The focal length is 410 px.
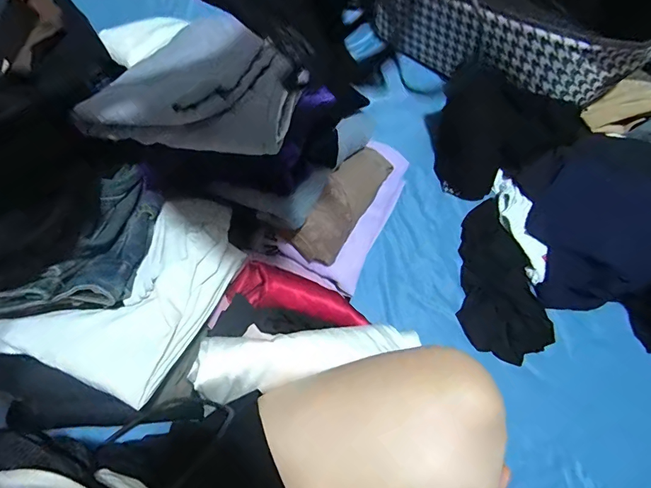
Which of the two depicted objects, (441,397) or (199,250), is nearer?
(441,397)

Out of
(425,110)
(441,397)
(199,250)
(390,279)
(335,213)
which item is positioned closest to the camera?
(441,397)

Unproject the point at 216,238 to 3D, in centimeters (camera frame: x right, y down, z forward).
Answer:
(-12.9, -0.6, 49.2)

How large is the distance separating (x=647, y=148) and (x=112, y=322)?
2.469 ft

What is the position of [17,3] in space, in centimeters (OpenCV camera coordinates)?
(-15.0, -11.7, 20.1)

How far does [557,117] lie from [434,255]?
295 mm

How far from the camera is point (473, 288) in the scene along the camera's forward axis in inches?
24.29

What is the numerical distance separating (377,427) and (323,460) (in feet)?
0.182

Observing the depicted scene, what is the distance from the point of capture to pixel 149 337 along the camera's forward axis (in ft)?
1.357

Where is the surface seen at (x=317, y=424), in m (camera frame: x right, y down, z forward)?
(-0.008, 0.167, 0.382)

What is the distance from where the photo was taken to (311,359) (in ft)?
1.475

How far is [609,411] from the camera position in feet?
1.845

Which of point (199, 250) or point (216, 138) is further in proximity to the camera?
point (199, 250)

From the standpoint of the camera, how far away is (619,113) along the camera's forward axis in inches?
25.30

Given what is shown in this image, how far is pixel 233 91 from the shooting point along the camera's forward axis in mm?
443

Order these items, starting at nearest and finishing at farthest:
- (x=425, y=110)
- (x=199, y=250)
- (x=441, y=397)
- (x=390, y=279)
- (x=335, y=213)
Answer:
(x=441, y=397) → (x=199, y=250) → (x=335, y=213) → (x=390, y=279) → (x=425, y=110)

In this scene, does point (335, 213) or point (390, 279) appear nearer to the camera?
point (335, 213)

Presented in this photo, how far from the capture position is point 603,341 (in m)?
0.604

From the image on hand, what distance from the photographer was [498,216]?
2.203ft

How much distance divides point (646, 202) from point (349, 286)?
1.470 ft

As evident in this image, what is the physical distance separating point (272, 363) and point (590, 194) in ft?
1.766

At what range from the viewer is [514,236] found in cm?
65.3

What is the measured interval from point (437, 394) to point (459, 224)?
388mm
